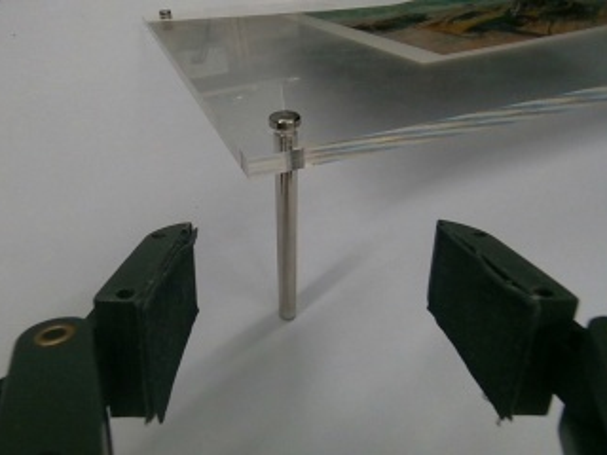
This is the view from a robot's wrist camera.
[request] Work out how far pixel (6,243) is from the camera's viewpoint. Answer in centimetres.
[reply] Maybe 15.1cm.
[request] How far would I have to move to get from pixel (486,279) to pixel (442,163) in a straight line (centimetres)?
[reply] It comes to 13.4cm.
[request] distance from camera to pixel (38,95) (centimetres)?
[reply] About 21.5cm.
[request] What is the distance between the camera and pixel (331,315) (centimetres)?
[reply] Roughly 14.5cm.
